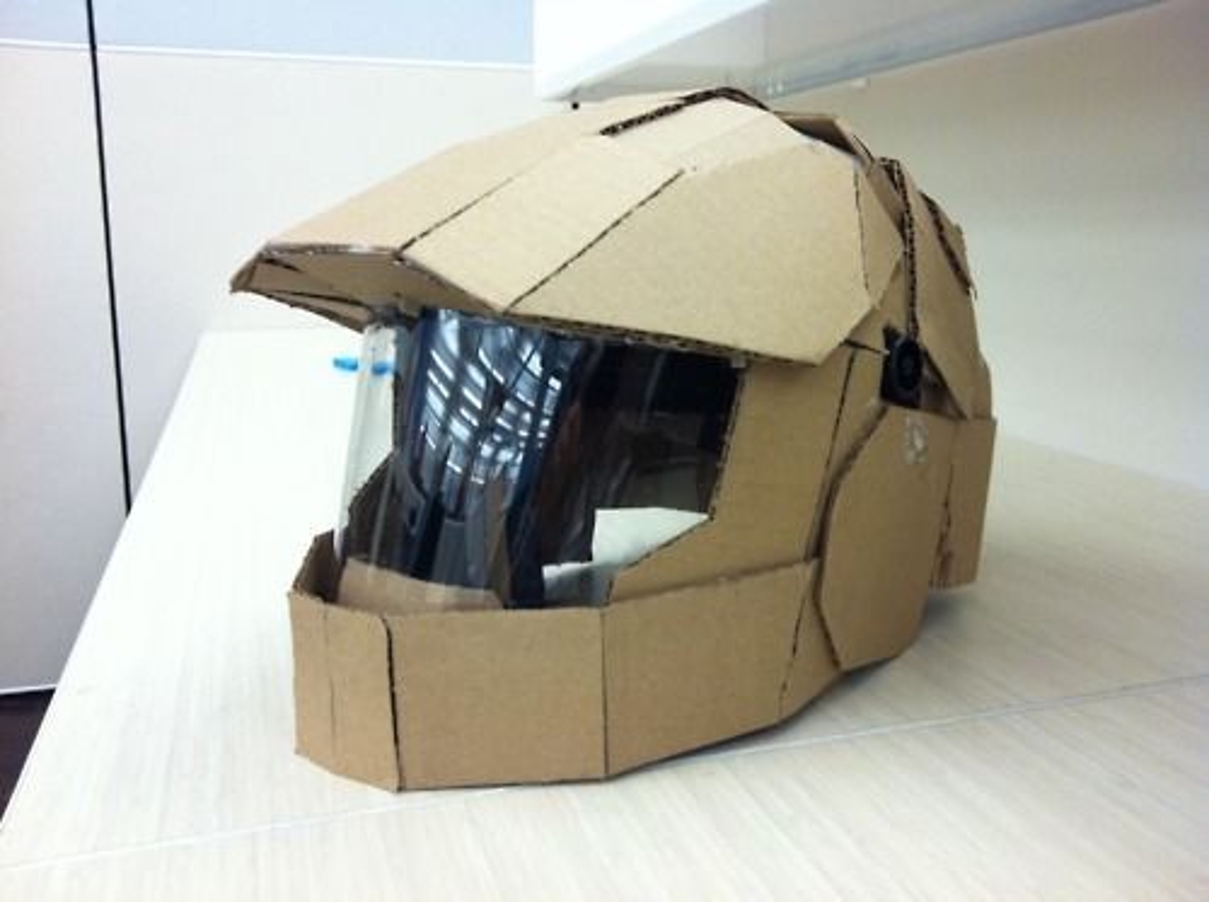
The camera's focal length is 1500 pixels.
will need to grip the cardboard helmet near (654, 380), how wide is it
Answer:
27.3 cm
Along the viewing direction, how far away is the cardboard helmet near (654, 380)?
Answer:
62.5 cm
